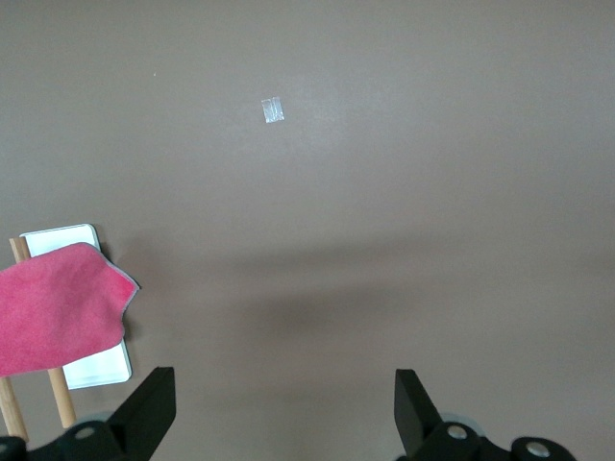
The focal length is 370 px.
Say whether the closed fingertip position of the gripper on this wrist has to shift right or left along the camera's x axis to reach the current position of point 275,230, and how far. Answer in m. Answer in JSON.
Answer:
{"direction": "left", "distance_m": 0.039}

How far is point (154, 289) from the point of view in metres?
0.540

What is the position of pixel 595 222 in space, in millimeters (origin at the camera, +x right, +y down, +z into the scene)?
(392, -17, 508)

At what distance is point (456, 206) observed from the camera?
509 mm

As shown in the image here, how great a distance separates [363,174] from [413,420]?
0.410 m

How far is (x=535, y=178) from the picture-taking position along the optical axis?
500 millimetres

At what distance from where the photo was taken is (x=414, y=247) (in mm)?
520

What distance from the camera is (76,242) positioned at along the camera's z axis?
0.483 m

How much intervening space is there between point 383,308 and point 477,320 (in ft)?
0.448

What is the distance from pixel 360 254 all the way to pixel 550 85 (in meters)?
0.330

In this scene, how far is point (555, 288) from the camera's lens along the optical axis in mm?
526

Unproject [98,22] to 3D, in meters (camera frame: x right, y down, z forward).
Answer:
(-0.274, -0.275, 0.478)

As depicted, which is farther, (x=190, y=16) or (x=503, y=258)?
(x=503, y=258)

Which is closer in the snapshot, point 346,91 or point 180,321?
point 346,91

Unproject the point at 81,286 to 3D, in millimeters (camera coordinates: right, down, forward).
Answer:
(-298, 68, 481)

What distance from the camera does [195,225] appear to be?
1.711 ft

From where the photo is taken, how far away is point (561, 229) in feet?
1.676

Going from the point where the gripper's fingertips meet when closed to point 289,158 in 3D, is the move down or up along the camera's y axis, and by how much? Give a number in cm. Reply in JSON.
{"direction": "up", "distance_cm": 16.4}

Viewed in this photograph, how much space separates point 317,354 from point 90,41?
20.77 inches

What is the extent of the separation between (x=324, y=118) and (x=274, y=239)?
177 millimetres

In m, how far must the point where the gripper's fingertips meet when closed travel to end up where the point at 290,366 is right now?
0.414

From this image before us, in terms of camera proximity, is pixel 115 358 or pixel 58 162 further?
pixel 115 358

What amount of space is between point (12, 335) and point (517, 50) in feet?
2.283

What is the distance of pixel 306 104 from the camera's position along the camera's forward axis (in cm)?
49.0

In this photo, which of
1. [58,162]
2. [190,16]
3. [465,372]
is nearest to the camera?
[190,16]

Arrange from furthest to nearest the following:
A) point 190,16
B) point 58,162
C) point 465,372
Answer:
point 465,372
point 58,162
point 190,16

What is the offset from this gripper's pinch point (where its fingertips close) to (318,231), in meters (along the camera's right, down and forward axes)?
(0.021, -0.066, 0.355)
